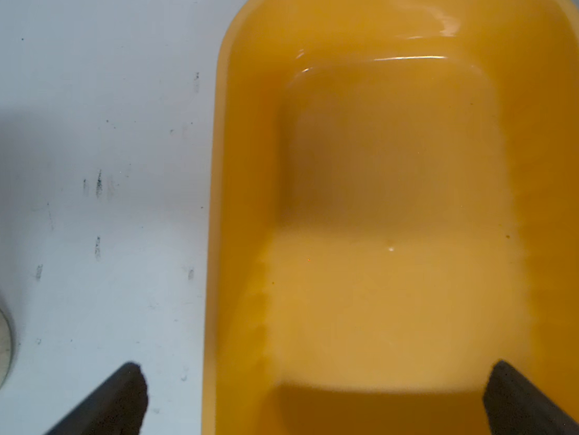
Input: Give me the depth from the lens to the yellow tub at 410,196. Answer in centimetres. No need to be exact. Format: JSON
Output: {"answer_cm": 20}
